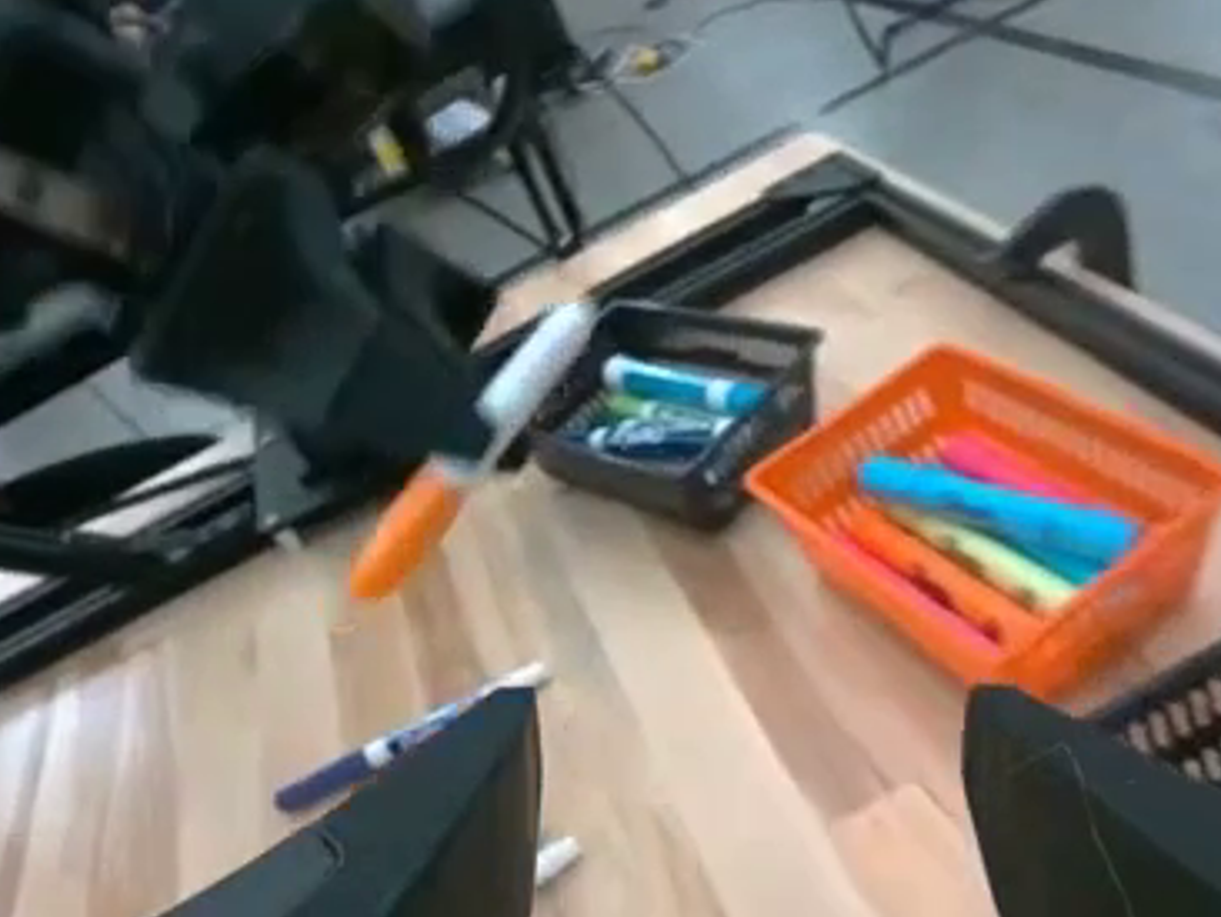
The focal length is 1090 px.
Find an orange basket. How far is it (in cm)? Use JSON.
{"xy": [952, 391], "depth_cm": 47.2}
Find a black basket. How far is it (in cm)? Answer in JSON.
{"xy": [698, 341], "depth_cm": 58.3}
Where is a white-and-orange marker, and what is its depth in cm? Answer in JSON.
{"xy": [412, 531], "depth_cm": 25.1}
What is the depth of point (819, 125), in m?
2.971
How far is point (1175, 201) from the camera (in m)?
2.084
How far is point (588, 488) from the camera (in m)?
0.578
